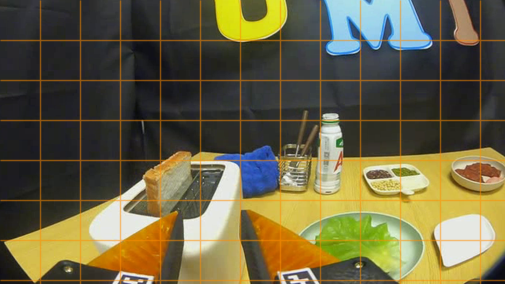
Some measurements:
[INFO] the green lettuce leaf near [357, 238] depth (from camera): 31.9 cm
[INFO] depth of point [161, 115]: 98.4 cm
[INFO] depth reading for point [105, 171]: 89.2 cm
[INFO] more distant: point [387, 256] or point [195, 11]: Point [195, 11]
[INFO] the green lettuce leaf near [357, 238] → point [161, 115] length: 92.6 cm
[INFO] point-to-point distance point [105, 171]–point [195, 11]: 87.4 cm
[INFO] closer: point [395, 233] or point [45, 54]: Point [395, 233]
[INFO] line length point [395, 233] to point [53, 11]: 125.7 cm
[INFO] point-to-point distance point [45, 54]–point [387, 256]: 113.1 cm
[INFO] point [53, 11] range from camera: 53.2 cm
